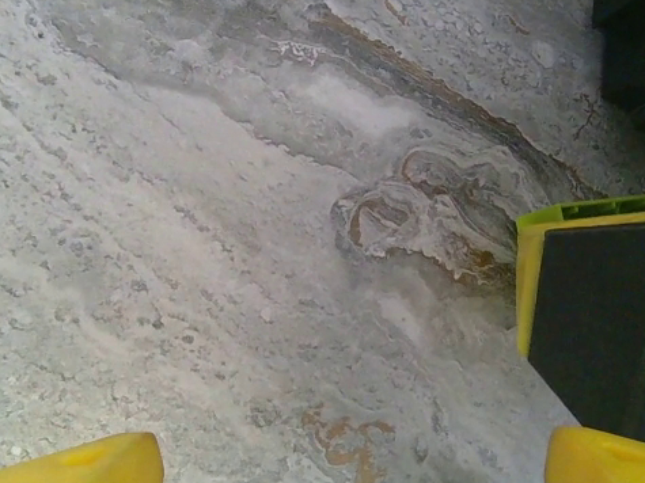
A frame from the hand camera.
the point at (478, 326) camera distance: 0.164 meters
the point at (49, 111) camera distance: 0.133 meters
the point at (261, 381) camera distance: 0.138 meters
